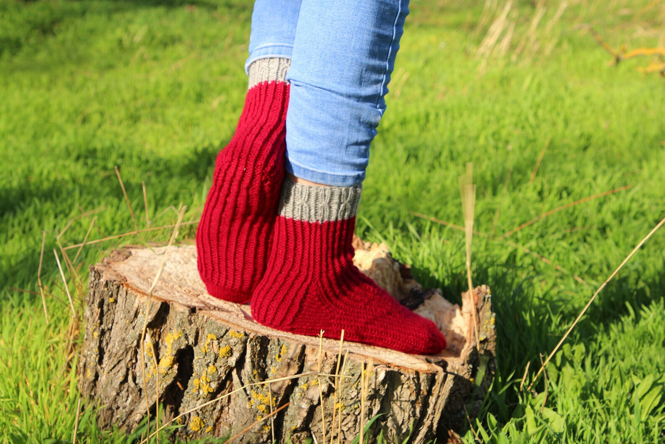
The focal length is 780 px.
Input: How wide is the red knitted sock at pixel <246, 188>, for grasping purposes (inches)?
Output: About 3.2 inches.
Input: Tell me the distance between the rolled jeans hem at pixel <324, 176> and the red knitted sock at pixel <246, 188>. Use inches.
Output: About 3.9 inches.
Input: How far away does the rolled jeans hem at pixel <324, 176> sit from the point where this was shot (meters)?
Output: About 0.912 meters.
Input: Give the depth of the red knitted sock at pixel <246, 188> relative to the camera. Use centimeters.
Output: About 93.7 centimeters.
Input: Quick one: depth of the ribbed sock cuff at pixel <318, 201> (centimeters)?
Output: About 93.2 centimeters.
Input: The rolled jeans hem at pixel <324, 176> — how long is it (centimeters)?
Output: About 9.3 centimeters.
